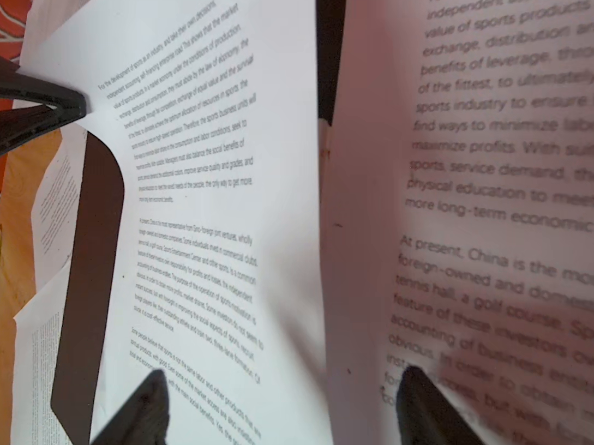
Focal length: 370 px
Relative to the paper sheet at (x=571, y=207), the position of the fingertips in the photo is lower.
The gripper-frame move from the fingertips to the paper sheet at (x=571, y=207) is 2.7 inches to the right, 1.7 inches up and 0.5 inches forward.
